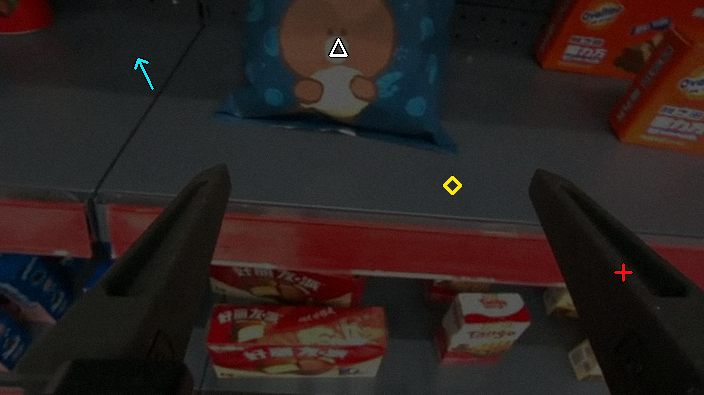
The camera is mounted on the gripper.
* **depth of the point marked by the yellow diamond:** 288 mm
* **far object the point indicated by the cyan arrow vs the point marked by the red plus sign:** the point indicated by the cyan arrow
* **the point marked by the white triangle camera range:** 260 mm
